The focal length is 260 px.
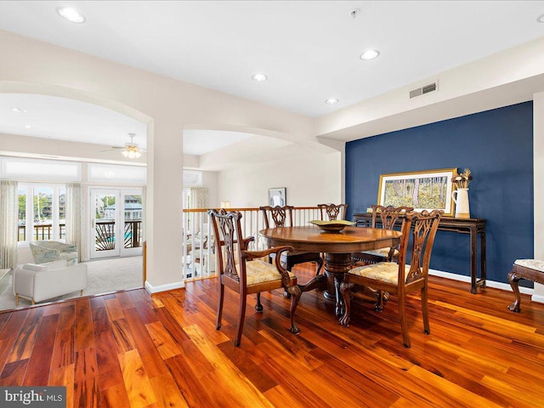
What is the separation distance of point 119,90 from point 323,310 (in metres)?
3.23

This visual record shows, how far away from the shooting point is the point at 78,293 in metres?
4.93

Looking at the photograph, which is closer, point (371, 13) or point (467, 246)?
point (371, 13)

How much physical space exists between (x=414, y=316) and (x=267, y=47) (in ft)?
9.84

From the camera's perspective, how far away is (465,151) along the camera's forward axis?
3.61 metres

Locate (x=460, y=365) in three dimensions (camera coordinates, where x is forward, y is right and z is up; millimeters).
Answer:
(1722, 1253, -1078)

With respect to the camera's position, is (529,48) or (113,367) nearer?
(113,367)

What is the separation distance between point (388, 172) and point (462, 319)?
8.72 ft

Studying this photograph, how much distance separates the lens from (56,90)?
262 centimetres

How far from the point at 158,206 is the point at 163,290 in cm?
102

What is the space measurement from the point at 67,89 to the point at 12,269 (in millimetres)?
6028

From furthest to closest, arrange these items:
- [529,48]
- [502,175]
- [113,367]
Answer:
[502,175] > [529,48] > [113,367]

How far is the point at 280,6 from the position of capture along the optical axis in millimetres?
2064

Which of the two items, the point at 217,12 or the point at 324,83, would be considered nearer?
the point at 217,12

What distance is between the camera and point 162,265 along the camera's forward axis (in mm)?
3150

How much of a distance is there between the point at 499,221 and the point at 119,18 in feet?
15.5

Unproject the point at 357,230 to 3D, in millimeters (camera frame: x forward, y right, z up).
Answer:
(2869, 948, -297)

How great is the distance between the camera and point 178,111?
3.28 m

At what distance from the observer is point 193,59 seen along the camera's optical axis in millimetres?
2811

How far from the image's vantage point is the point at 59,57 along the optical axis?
2553 mm

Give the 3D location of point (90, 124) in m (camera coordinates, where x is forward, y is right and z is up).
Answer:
(5.11, -3.58, 1.57)

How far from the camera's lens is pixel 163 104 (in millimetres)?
3166

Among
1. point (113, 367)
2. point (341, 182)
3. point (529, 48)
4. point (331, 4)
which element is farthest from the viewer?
point (341, 182)
